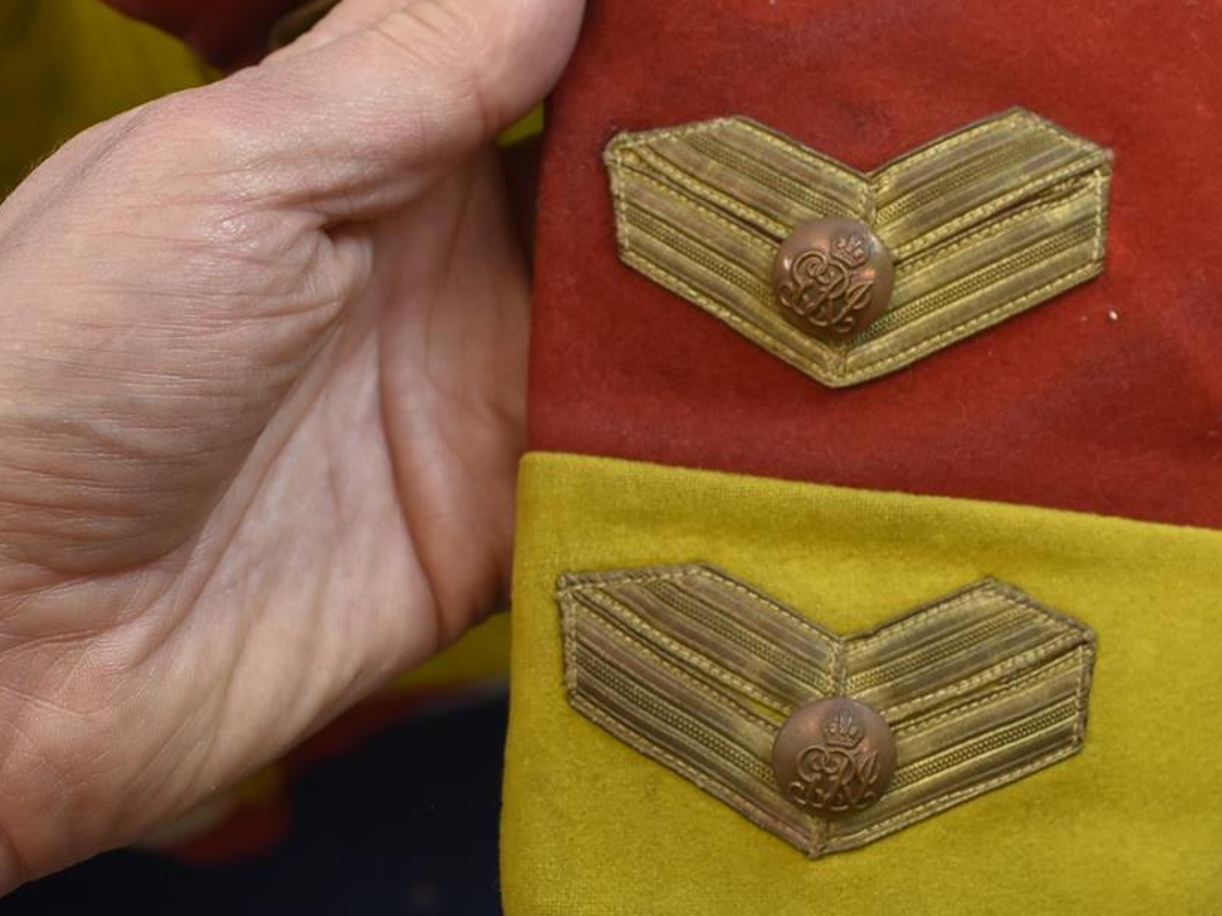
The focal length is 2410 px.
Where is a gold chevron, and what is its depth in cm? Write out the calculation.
Location: (776, 663)
Endpoints: (561, 663), (1086, 715)
Span in pixels = √((1086 − 561)² + (715 − 663)²) = 528 px
Real span ≈ 7.4 cm
Distance from the camera = focal length × real span ÷ span in pixels = 2410 × 7.4 ÷ 528 = 33.8 cm
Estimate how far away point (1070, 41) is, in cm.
33.4
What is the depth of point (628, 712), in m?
0.342
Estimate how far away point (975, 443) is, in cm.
33.5
